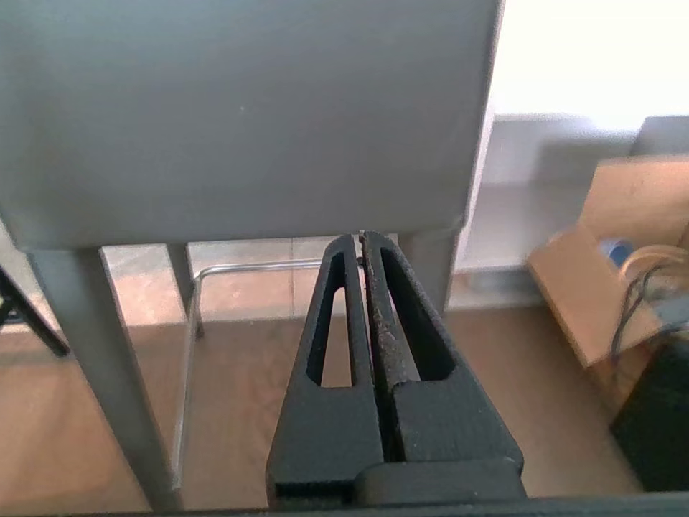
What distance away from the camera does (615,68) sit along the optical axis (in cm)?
95.8

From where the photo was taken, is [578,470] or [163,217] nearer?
[163,217]

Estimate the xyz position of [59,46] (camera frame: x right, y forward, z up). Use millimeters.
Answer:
(-173, 271, 129)

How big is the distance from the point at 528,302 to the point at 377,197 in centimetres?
83.7

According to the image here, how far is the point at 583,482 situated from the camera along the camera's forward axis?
76.3cm

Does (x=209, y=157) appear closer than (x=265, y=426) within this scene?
Yes

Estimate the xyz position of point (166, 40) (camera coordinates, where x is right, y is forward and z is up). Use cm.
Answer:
(-10.9, 27.6, 13.3)

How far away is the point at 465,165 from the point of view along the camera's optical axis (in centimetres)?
35.4

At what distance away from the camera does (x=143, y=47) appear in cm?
27.7

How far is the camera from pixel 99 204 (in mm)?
339

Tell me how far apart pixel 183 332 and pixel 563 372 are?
792 millimetres

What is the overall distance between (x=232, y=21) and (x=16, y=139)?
0.169 meters

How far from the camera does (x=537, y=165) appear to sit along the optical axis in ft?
4.091

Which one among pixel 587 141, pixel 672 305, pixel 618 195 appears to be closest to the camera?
pixel 672 305

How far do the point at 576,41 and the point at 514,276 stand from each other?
535mm

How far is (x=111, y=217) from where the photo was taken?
0.347 m

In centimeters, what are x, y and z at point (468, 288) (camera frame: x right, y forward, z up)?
(29.1, 111.6, -7.1)

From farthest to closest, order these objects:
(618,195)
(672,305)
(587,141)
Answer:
(587,141), (618,195), (672,305)

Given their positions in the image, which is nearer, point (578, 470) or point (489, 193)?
point (578, 470)

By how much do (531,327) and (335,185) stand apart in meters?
0.816

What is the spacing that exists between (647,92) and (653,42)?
30.9 centimetres

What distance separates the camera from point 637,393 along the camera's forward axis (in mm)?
760

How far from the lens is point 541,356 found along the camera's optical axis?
3.168 feet
